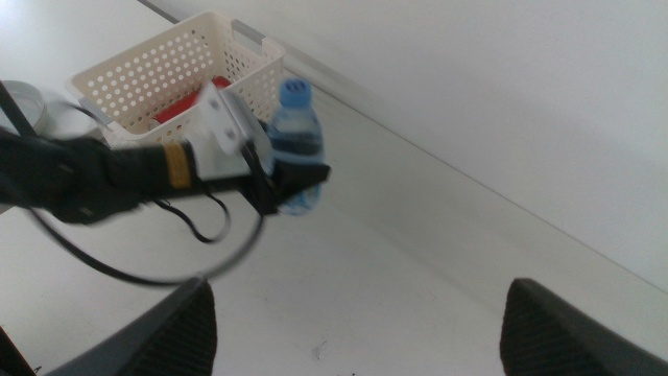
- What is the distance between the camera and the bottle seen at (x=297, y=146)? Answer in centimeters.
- 45.2 centimeters
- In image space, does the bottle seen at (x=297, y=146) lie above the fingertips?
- Yep
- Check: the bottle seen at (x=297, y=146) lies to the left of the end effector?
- Yep
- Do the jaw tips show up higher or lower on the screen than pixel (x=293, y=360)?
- Higher
